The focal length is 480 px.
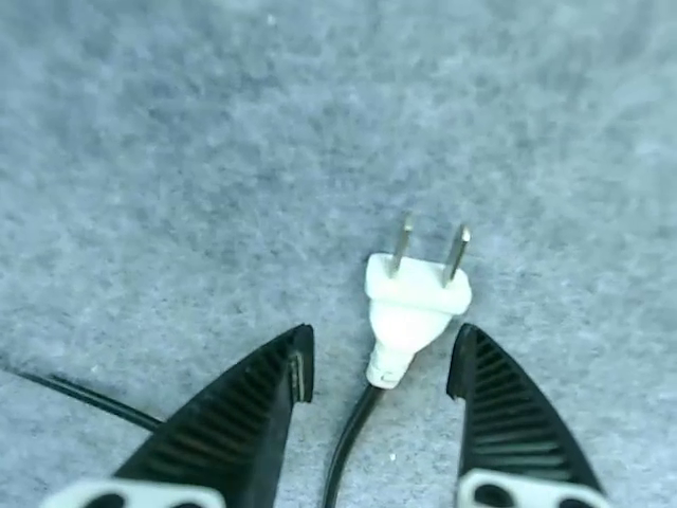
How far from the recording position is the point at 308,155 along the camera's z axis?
0.102 meters

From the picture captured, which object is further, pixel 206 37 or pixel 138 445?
pixel 138 445

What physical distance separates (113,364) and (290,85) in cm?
10.2

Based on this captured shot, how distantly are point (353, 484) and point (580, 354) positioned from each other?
0.092 meters

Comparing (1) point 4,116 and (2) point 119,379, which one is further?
(2) point 119,379

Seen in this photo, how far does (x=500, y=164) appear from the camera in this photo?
0.100 metres

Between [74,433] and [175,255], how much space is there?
95 millimetres

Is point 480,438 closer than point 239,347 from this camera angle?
Yes

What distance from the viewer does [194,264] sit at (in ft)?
0.395

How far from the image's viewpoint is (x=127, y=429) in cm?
16.3

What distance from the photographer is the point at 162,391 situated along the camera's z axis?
0.490 ft

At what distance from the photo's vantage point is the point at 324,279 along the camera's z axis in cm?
12.0

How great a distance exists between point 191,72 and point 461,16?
2.05 inches

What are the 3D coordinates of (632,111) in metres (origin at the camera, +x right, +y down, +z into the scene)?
(0.054, -0.028, 0.092)

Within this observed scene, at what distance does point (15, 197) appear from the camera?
0.114 metres

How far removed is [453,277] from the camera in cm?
11.4

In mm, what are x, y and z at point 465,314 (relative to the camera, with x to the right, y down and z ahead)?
(29, 15, 123)

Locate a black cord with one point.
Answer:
(352, 428)
